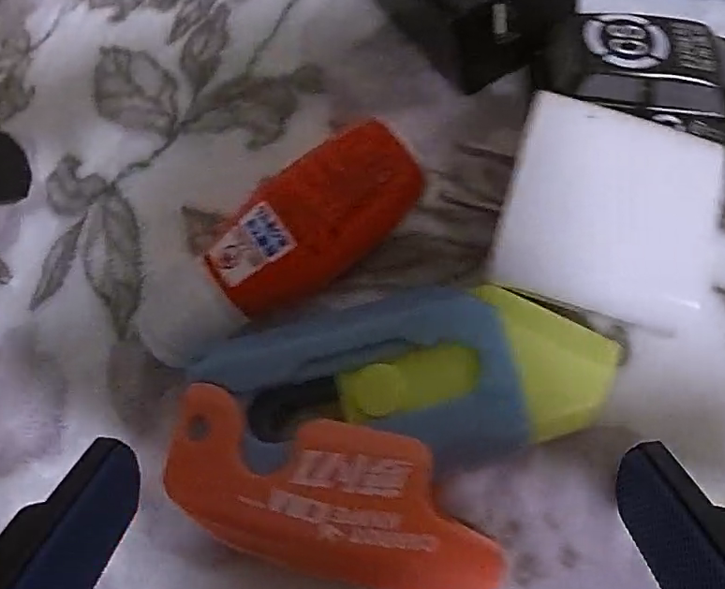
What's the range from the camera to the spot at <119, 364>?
The range from the camera to the spot at <119, 364> is 143 mm.
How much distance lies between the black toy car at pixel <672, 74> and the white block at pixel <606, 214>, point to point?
The white block at pixel <606, 214> lies at a distance from the black toy car at pixel <672, 74> of about 42 mm.
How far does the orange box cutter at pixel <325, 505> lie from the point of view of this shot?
The range from the camera to the orange box cutter at pixel <325, 505> is 101 mm.
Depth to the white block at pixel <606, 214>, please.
The white block at pixel <606, 214> has a depth from the camera of 102 mm.
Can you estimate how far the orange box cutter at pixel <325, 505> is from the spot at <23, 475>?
The Euclidean distance from the spot at <23, 475> to the orange box cutter at pixel <325, 505> measures 98 mm.
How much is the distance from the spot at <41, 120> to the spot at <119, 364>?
distance from the spot at <41, 120> to the spot at <119, 364> is roughly 104 mm
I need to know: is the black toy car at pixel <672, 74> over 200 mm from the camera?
no
